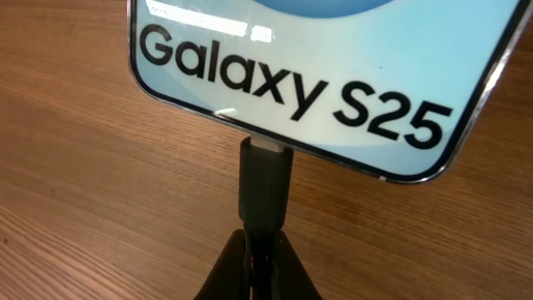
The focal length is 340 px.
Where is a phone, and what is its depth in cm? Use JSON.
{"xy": [330, 40], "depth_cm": 6.0}
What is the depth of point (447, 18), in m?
0.05
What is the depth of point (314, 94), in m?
0.06
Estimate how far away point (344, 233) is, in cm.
26.0
